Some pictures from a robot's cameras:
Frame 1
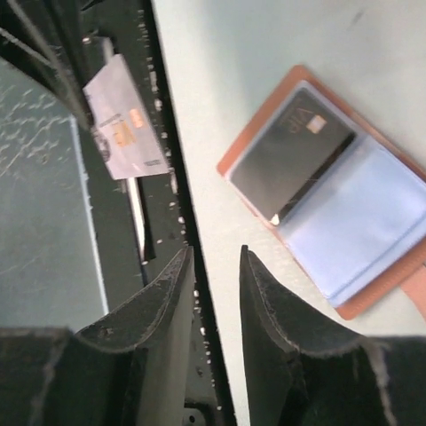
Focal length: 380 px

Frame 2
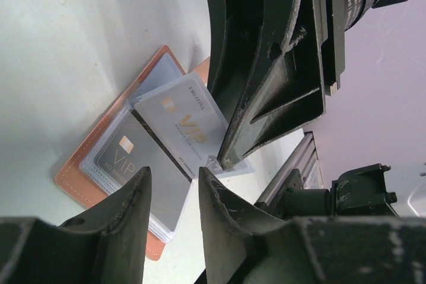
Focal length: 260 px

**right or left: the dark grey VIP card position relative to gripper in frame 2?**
Left

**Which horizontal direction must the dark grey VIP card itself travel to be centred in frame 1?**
Left

